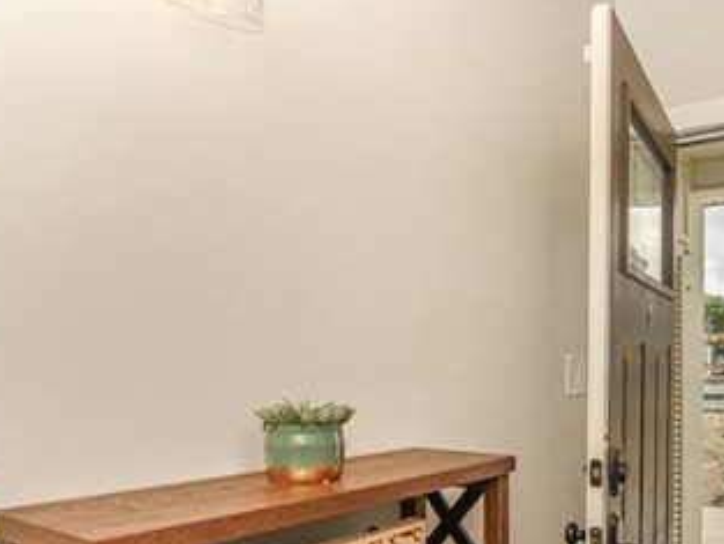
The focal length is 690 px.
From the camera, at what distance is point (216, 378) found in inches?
41.8

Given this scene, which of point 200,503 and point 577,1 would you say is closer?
point 200,503

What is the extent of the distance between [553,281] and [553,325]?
0.12 meters

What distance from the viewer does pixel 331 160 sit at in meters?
1.29

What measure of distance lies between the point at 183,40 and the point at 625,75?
36.4 inches

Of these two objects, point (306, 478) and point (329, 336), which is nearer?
point (306, 478)

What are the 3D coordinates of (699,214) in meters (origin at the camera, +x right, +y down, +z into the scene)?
(1.65, -0.29, 3.16)

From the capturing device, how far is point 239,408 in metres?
1.09

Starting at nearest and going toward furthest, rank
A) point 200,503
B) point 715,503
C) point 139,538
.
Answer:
1. point 139,538
2. point 200,503
3. point 715,503

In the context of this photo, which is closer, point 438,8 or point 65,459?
point 65,459

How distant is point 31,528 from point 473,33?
4.50ft

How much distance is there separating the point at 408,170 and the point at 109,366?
73 centimetres

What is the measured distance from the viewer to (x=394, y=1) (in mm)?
1462

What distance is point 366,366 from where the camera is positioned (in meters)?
1.31

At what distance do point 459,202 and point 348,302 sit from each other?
1.43 ft

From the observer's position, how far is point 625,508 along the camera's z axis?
1.42m

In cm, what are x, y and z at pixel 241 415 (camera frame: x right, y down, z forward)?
(-18, 22, 109)

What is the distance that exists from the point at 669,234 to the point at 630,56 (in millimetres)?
690

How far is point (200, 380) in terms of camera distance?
1.04 meters

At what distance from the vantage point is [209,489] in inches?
37.2

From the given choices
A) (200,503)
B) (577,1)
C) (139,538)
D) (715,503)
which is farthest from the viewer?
(715,503)

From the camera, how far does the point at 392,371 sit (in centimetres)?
136

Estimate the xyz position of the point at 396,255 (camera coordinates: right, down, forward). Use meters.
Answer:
(0.08, -0.03, 1.40)
